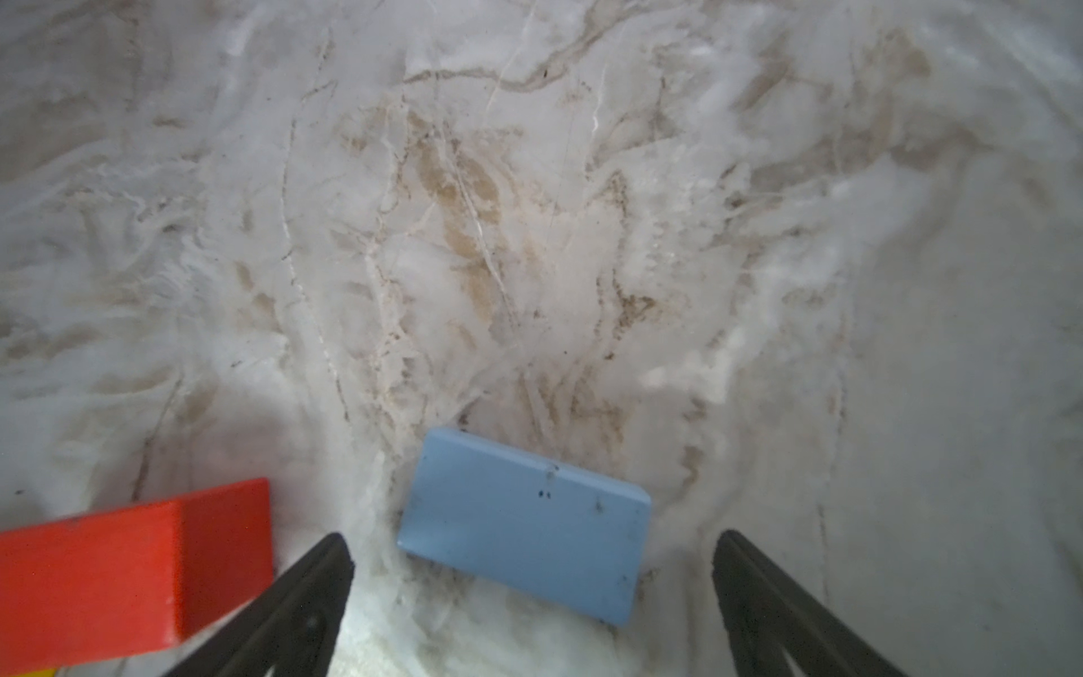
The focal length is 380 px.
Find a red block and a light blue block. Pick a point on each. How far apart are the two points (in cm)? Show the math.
Red block: pixel (114, 584), depth ≈ 8.6 cm
Light blue block: pixel (532, 523), depth ≈ 9.7 cm
Gap across the image ≈ 9.6 cm
Depth gap = 9.7 - 8.6 = 1.1 cm
Straight-line distance = √(gap across the image² + depth gap²) = √(9.6² + 1.1²) = 9.7 cm
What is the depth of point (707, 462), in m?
0.109
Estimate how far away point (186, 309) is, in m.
0.126
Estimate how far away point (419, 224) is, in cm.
12.6
